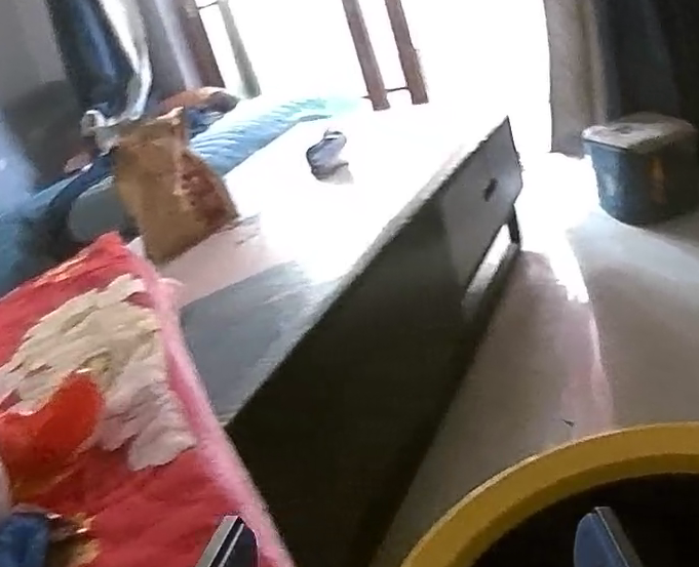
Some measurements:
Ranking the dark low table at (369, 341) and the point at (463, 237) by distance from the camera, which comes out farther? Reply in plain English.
Of the dark low table at (369, 341) and the point at (463, 237), the more remote from the camera is the point at (463, 237).
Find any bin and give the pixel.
(666, 444)
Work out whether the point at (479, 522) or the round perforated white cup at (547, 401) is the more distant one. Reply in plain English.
The camera can't see the round perforated white cup from here.
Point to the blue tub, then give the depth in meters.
(641, 172), 1.6 metres
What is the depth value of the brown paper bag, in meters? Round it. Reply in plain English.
The estimated depth of the brown paper bag from the camera is 1.1 metres.
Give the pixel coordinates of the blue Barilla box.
The camera can't see the blue Barilla box from here.
